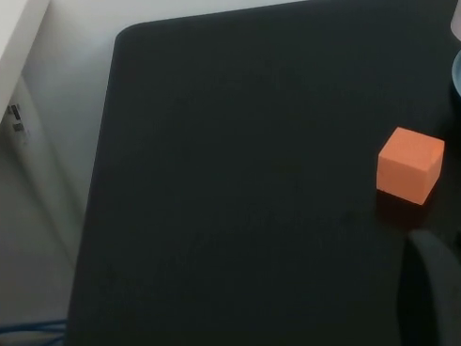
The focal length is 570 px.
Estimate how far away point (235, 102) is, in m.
0.585
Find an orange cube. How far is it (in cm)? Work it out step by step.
Pixel: (410, 158)
Edge pixels: (398, 196), (419, 133)
Apparent size = √((419 - 398)² + (196 - 133)²) = 66 px
True size ≈ 5.4 cm
Distance from the camera = focal length × true size / apparent size = 570 × 5.4 / 66 = 46.6 cm
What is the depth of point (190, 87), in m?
0.615
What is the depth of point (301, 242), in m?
0.439
